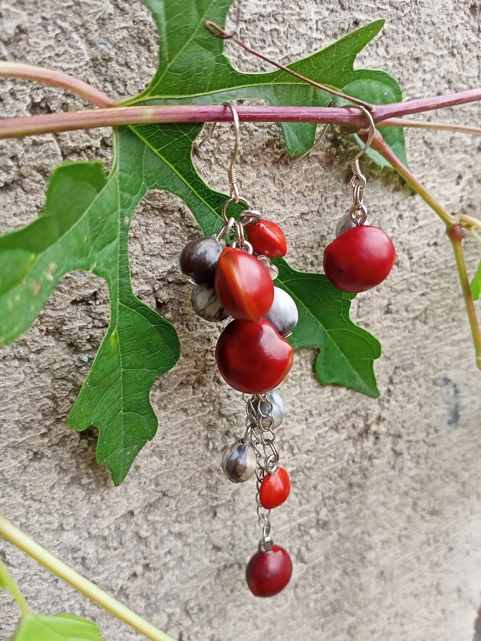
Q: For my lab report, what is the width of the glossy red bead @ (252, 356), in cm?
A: Roughly 1.4 cm.
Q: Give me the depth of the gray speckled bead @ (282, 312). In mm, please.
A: 127 mm or so.
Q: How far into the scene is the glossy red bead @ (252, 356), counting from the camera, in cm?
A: The camera is 11.9 cm from the glossy red bead @ (252, 356).
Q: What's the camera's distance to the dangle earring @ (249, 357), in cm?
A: It's about 11.9 cm away.
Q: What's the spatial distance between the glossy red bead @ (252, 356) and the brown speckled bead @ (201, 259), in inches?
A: approx 0.8 in
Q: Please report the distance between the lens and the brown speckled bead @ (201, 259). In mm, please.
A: Looks like 122 mm.
